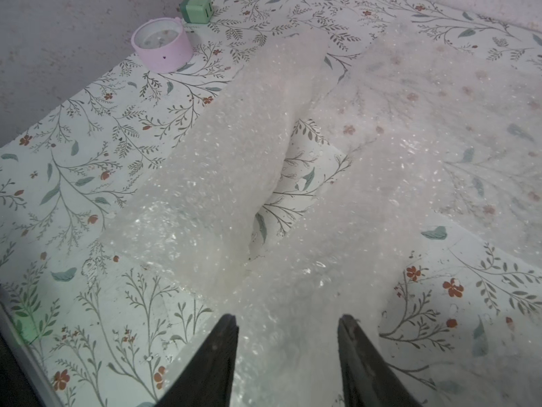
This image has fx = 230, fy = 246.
**Which edge of the image, right or left, is the gripper closer to than the pink cup near (162,45) is? Format: JSON**
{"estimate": "right"}

**To look directly at the pink cup near (162,45), should a person sharing the camera's viewpoint turn right or left? Format: JSON**
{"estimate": "left"}

